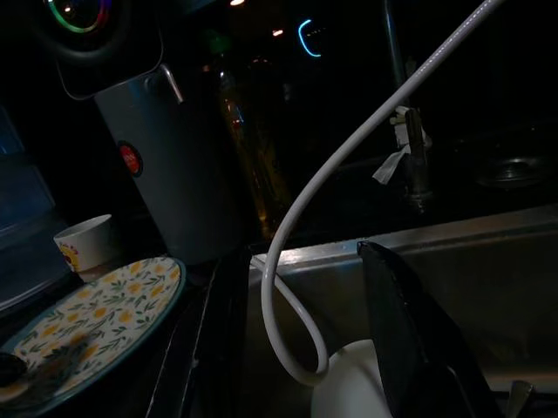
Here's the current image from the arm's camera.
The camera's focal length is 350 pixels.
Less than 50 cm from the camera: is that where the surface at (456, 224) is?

Yes.

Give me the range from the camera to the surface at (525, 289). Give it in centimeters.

36

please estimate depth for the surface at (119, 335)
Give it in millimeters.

328

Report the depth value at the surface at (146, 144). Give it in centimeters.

40

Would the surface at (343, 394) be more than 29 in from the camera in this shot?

No.

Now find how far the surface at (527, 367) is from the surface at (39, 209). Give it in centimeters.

70

